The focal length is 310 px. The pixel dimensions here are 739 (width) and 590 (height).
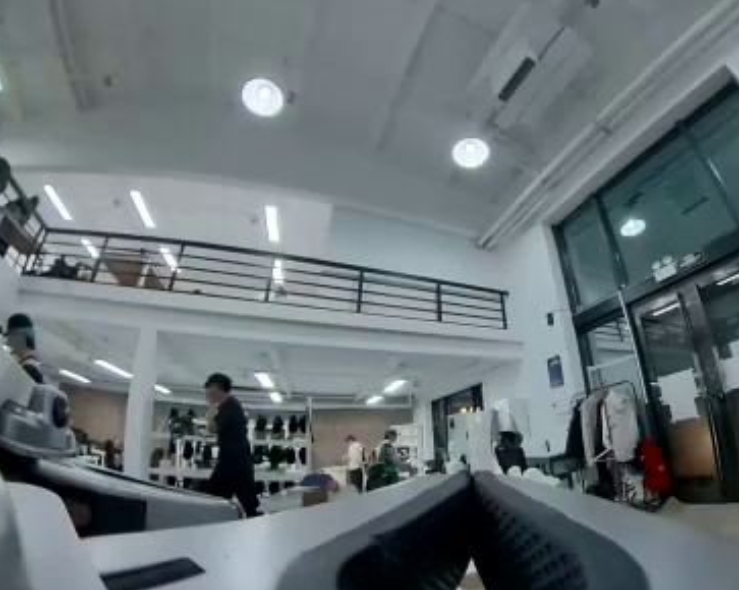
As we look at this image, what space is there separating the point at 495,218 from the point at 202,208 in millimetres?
5722

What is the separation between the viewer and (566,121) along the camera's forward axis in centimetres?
412.8

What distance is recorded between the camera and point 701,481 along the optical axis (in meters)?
1.647

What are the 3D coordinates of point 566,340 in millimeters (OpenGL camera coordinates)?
(2852, -654, -3860)

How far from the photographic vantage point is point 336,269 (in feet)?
16.760

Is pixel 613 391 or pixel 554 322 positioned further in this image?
pixel 554 322

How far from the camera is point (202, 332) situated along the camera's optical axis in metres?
4.071

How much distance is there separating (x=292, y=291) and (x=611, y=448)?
4667 mm

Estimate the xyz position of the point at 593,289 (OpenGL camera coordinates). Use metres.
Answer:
(3.319, 0.142, -3.841)

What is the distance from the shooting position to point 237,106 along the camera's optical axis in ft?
16.700

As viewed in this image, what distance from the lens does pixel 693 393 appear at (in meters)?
2.006

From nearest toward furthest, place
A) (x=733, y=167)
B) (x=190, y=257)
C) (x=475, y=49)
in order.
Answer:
1. (x=733, y=167)
2. (x=475, y=49)
3. (x=190, y=257)

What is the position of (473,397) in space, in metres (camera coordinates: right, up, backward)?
(2.236, -2.319, -6.403)

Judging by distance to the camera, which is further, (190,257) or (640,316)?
(190,257)

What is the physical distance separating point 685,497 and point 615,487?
0.862 m

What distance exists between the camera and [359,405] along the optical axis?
27.702ft

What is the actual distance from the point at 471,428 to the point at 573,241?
402.2cm

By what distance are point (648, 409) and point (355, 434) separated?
23.443 feet

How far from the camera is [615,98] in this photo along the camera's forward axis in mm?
2876

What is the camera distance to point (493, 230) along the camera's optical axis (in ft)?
17.990

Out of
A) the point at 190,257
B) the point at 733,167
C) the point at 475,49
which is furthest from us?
the point at 190,257

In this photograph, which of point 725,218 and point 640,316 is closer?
point 725,218

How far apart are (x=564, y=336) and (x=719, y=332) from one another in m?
2.186
